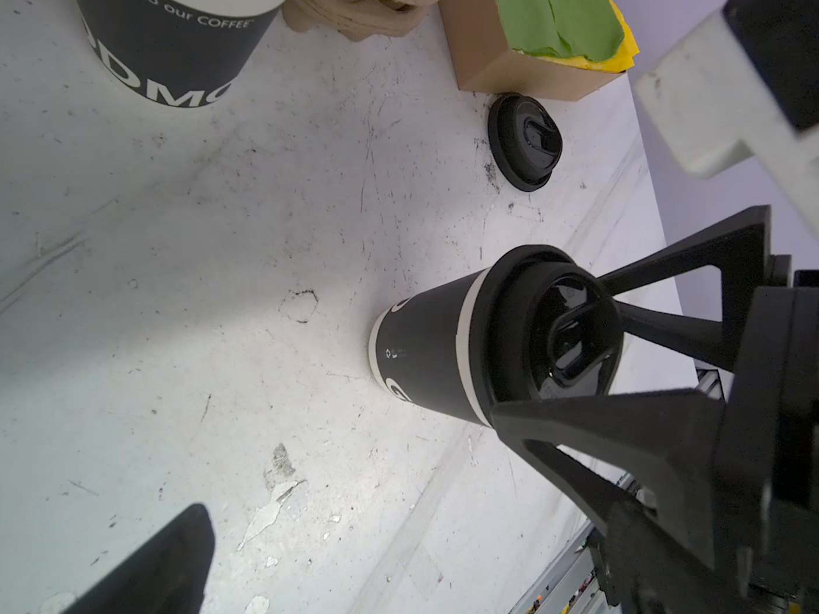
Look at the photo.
In the wrist camera view, aligning the jaws with the loose black lid takes a move of 10.6 cm to the right and 4.9 cm up.
The approach-axis offset between the TCP and the loose black lid is 32.4 cm.
